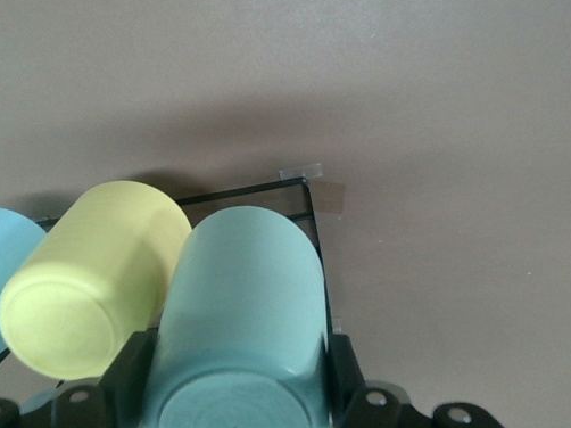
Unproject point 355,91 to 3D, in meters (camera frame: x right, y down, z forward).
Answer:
(0.048, -0.084, 0.301)

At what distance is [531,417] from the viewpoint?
0.40 meters

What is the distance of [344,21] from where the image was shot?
11.19 inches

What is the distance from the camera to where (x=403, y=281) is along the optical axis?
35.3 cm

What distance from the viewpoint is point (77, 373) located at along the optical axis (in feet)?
0.62

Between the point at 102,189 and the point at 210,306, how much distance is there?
0.371ft

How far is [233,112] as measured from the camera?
0.30 m

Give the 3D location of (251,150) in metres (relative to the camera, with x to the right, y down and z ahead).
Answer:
(-0.024, -0.046, 0.314)

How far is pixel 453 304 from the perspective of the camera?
1.182ft

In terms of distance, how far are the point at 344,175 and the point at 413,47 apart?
9.9 cm

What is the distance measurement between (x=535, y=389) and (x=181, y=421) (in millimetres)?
371

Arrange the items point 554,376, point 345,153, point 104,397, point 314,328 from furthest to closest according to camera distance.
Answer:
1. point 554,376
2. point 345,153
3. point 314,328
4. point 104,397

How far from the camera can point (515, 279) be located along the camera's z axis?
13.89 inches

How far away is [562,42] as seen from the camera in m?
0.29

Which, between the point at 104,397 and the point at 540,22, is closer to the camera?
the point at 104,397

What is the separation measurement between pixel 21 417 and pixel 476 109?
0.30 metres

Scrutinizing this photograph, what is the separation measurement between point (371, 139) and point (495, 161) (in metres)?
0.09

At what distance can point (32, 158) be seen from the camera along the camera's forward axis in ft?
1.03

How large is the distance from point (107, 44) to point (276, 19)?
0.379 feet

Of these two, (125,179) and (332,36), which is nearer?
(332,36)

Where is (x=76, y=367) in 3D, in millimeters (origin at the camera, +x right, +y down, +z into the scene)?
(-90, 66, 188)

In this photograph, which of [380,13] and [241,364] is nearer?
[241,364]

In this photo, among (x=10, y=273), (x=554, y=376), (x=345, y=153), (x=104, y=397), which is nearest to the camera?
(x=104, y=397)
